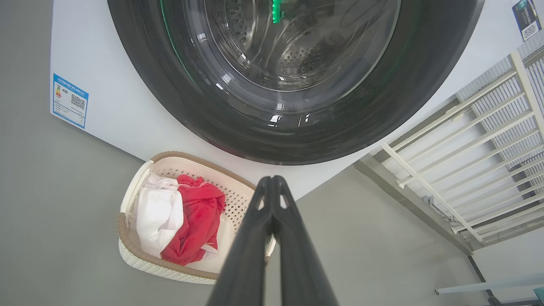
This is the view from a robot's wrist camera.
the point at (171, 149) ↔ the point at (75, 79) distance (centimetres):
21.5
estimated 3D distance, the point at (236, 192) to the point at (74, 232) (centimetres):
31.6
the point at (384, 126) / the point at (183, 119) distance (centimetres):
34.7
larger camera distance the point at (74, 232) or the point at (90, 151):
point at (90, 151)
